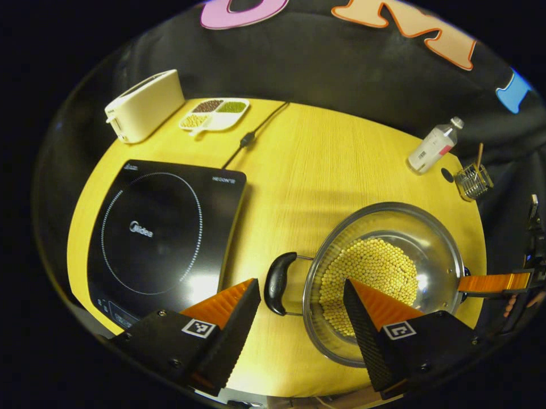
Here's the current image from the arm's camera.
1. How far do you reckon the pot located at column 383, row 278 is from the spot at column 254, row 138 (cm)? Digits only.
36.8
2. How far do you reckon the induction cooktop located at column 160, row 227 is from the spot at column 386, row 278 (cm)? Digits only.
34.3
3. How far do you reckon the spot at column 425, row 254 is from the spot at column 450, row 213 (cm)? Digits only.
20.1
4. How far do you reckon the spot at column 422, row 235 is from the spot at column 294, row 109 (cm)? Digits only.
45.2
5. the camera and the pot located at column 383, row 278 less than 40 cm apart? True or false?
True
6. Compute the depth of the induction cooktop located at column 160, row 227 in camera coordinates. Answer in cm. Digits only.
21.8
